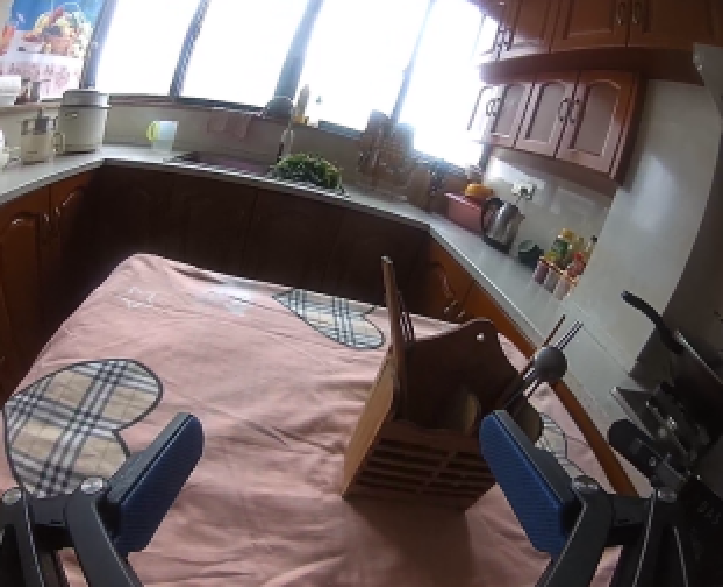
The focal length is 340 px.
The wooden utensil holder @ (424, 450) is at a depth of 24.9 centimeters.
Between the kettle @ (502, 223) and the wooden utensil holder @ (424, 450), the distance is 142.7 centimeters.
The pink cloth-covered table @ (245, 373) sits 37.9 centimeters from the camera.
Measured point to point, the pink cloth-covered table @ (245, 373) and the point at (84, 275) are 127.2 centimeters apart.
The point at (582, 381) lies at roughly 54.3 centimeters from the camera.
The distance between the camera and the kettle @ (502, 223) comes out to 145.9 centimeters.
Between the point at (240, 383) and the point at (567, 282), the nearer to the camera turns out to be the point at (240, 383).
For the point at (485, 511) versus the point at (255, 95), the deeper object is the point at (255, 95).
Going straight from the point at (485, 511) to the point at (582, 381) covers 38.8 centimeters.
